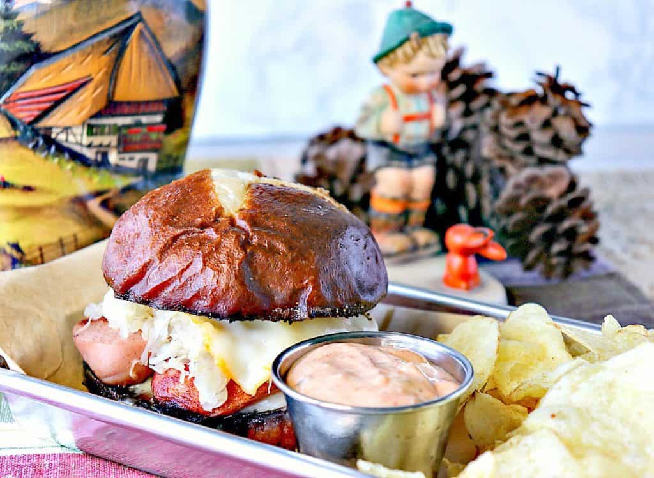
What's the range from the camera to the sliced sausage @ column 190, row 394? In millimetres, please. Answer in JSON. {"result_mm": 393}
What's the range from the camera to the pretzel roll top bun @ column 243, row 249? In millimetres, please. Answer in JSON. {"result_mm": 388}
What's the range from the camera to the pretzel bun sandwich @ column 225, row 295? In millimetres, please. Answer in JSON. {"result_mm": 381}
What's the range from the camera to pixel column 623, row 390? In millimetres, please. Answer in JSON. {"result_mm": 359}
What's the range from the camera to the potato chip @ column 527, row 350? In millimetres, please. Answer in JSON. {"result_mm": 414}
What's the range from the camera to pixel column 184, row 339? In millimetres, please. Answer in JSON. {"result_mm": 399}
